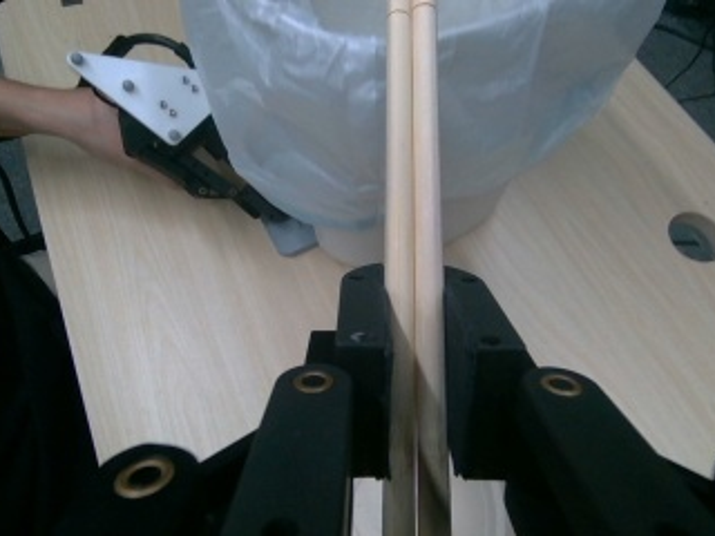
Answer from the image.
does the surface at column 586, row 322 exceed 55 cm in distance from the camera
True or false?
False.
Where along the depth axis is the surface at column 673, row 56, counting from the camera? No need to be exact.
That's 143 cm.
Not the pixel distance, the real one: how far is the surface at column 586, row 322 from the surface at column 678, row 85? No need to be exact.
Looks like 136 cm.
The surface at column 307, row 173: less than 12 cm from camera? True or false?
False.
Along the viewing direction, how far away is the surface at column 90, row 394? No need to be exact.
I'd say 36 cm.
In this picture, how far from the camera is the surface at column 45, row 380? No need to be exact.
The surface at column 45, row 380 sits about 43 cm away.
